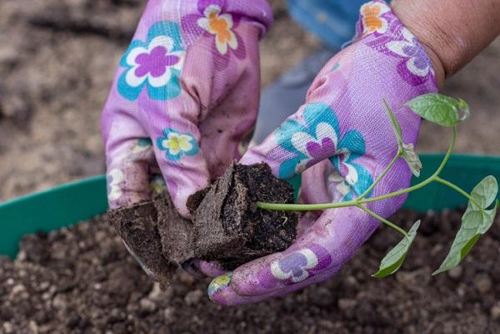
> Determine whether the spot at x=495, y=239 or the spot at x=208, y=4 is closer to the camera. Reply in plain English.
That's the spot at x=208, y=4.
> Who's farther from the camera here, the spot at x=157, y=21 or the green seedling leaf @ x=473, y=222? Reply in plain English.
The spot at x=157, y=21 is the farther one.
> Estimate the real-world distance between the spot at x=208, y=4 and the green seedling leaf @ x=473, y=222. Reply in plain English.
It's about 10.3 in.
